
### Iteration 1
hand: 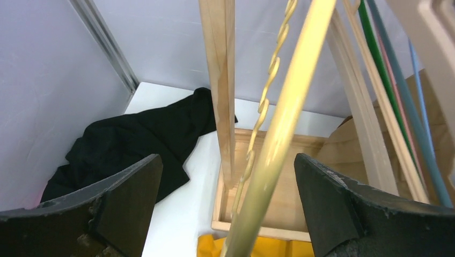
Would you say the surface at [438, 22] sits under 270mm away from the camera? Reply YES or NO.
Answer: YES
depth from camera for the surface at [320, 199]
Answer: It's 106mm away.
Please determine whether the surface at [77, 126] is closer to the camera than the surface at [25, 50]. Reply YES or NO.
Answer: NO
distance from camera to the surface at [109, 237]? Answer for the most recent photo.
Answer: It's roughly 83mm from the lens.

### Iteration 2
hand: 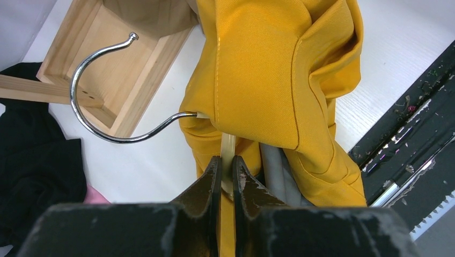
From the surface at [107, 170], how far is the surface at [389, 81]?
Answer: Roughly 570mm in a straight line.
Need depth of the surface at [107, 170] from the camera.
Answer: Maybe 508mm.
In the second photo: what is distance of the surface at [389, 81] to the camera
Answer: 370mm or so.
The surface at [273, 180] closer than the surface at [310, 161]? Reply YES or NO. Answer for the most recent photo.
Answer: NO
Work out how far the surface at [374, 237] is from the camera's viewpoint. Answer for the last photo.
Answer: Close to 30mm.
